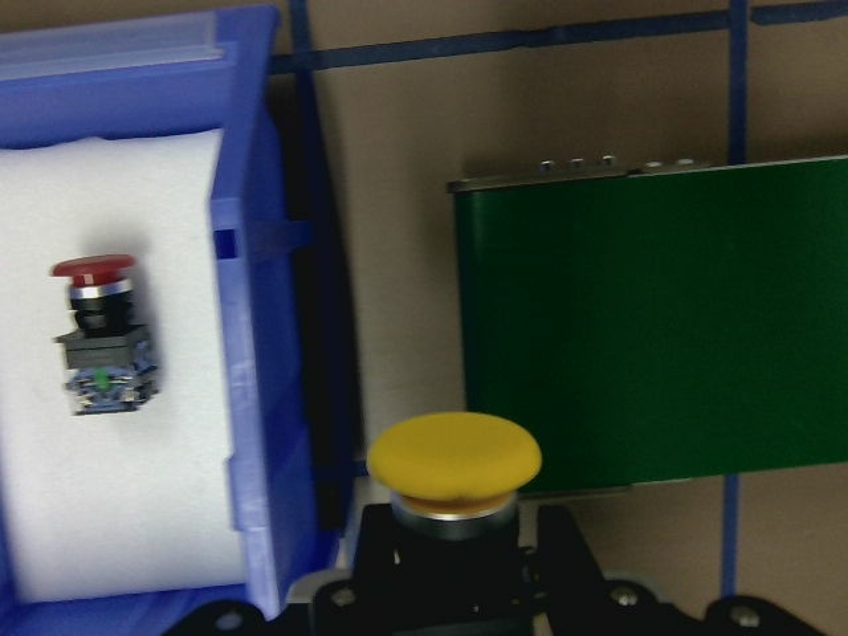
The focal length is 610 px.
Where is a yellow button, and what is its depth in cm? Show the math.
Location: (452, 457)
Edge pixels: (369, 457), (541, 457)
Size in pixels = 541 − 369 = 172 px
Physical size ≈ 4.1 cm
Depth = focal length × physical size ÷ size in pixels = 610 × 4.1 ÷ 172 = 14.5 cm
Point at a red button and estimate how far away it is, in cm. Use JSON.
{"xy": [93, 270], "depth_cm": 29.5}
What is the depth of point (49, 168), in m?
0.320
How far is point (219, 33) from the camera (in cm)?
28.0
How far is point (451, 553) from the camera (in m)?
0.132
